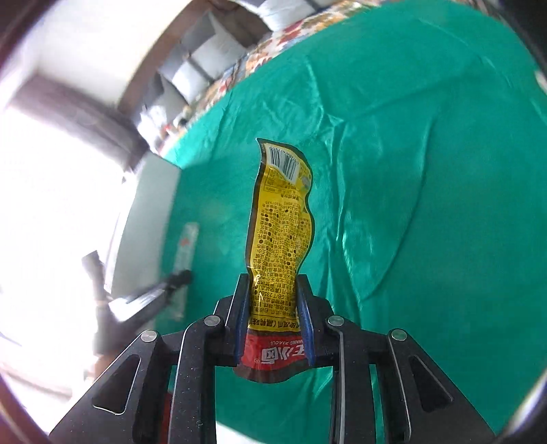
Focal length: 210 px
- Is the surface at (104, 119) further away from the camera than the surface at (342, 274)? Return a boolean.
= True
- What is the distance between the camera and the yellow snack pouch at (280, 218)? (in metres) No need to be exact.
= 0.12
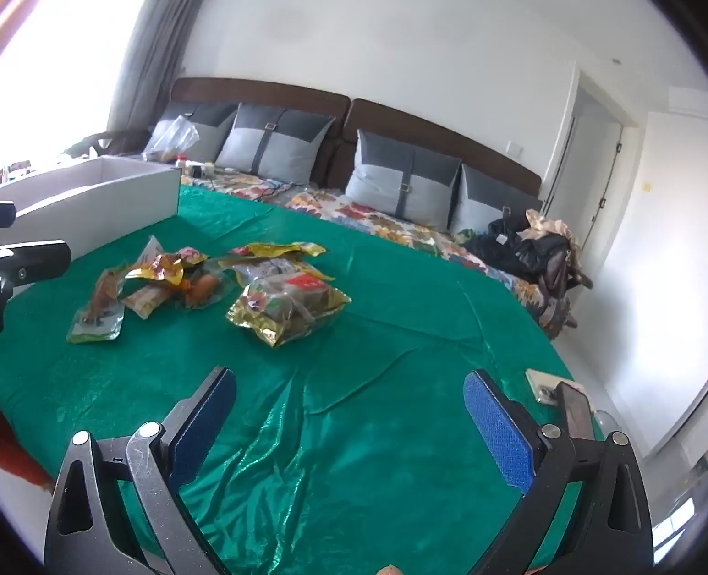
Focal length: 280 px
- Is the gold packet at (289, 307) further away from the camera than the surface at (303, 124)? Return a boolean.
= False
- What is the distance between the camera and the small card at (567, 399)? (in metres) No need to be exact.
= 0.30
